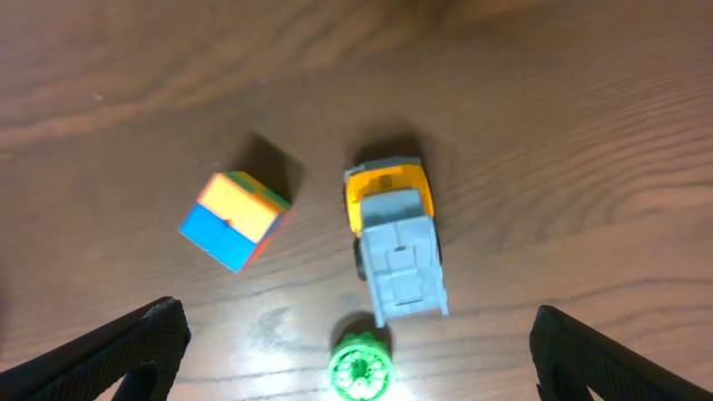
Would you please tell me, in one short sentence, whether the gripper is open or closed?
The gripper is open.
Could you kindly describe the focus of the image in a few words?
Slightly soft and blurry
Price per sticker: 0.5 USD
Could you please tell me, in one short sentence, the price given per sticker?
The price per sticker is 0.5 USD.
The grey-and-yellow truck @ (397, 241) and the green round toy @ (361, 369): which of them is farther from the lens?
The green round toy
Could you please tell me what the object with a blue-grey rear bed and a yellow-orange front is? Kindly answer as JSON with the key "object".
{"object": "toy truck"}
